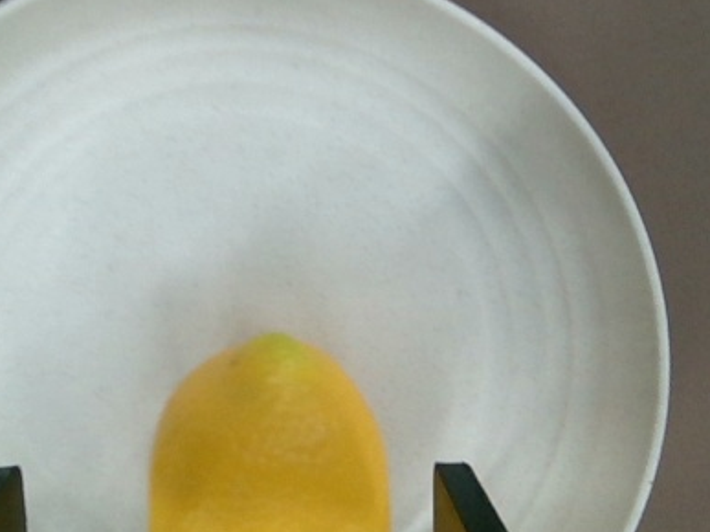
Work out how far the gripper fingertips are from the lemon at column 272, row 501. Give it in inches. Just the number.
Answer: 0.5
